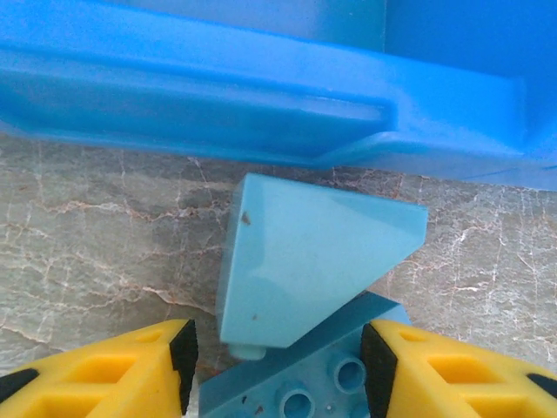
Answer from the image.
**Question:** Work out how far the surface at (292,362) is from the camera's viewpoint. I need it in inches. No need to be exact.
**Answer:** 4 inches.

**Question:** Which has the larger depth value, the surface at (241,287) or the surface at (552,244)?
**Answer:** The surface at (552,244).

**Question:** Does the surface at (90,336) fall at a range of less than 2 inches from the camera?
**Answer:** No.

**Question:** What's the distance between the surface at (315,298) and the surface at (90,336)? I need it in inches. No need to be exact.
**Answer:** 3 inches.

